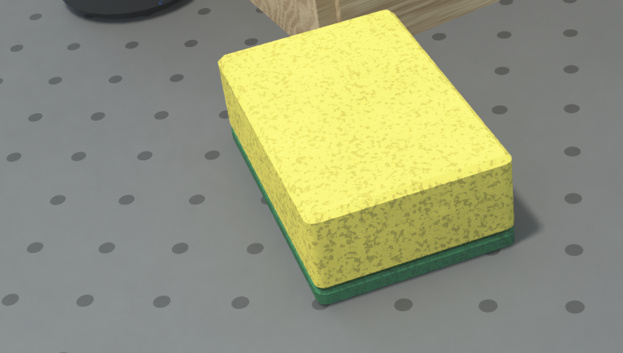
The estimated distance from the spot at [339, 322] to the sponge at [366, 155] is 0.05 metres.
The spot at [283, 9] lies at roughly 0.52 metres from the camera.
Of the spot at [438, 46] and the sponge at [366, 155], the camera is farther from the spot at [438, 46].
Seen from the camera, the spot at [56, 138] lies at a depth of 0.49 metres.
